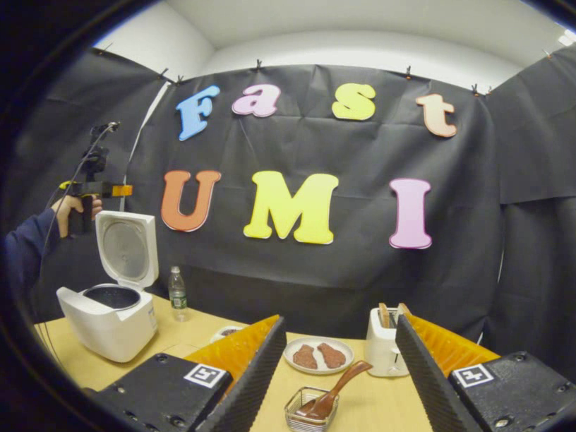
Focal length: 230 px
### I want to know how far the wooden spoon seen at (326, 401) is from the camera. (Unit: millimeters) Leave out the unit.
268

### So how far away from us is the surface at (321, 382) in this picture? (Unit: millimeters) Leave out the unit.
415

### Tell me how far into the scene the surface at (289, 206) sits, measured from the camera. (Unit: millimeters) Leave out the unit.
904

